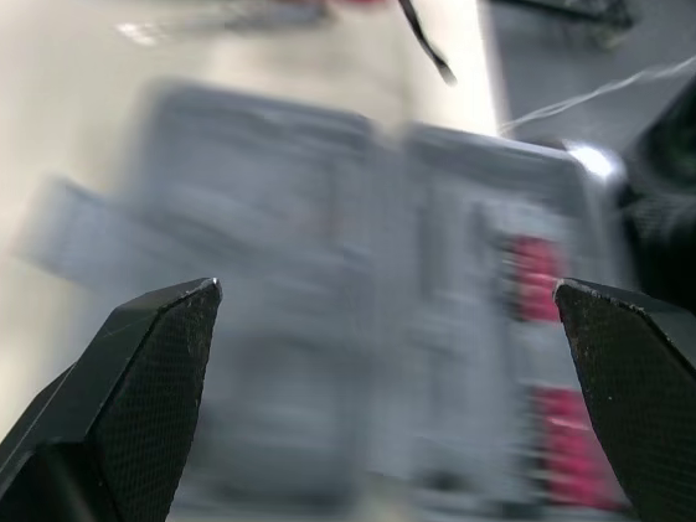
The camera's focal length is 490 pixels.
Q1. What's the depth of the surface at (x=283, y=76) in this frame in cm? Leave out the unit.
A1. 29.7

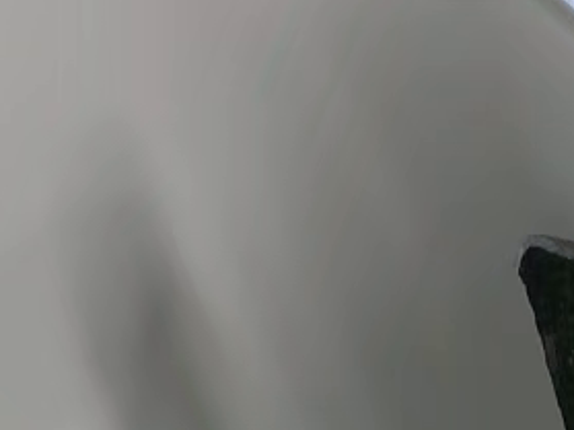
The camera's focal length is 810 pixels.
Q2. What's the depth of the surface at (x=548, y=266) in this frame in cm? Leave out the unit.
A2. 9.9

